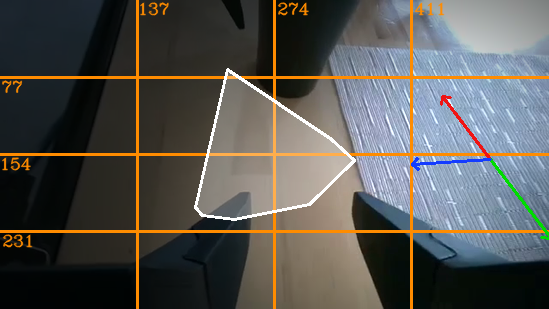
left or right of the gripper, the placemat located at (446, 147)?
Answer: Right.
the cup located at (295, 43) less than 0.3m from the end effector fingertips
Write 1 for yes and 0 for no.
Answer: 1
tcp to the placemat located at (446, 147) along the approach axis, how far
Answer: 0.149m.
